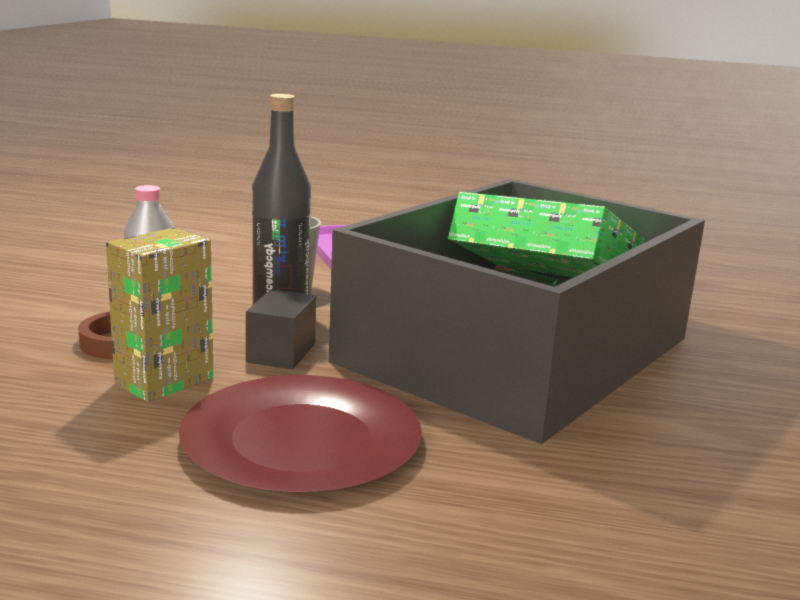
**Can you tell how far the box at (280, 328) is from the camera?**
Approximately 110.4 cm.

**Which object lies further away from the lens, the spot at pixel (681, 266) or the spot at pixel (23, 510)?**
The spot at pixel (681, 266).

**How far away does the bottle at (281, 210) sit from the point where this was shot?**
Approximately 118.2 cm.

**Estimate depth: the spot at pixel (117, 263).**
Approximately 99.5 cm.

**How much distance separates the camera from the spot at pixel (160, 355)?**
Approximately 101.6 cm.

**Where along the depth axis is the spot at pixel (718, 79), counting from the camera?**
Approximately 435.8 cm.

